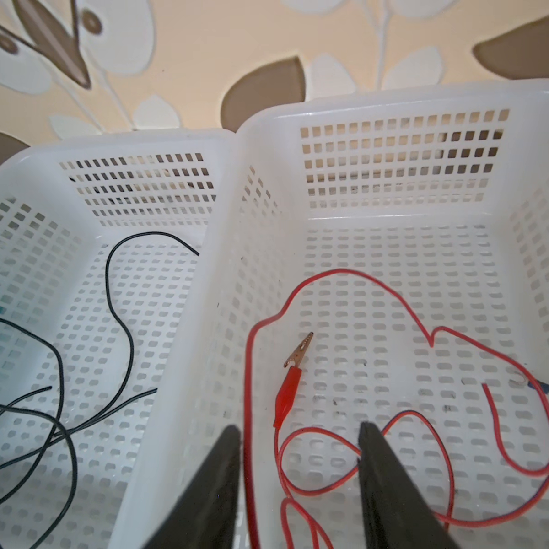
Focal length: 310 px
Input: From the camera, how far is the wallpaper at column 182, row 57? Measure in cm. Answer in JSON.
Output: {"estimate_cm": 27.8}
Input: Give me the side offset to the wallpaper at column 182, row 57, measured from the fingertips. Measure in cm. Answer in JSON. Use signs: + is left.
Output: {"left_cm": 10.2}
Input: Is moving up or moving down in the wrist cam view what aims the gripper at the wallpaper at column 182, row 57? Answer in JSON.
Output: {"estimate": "up"}
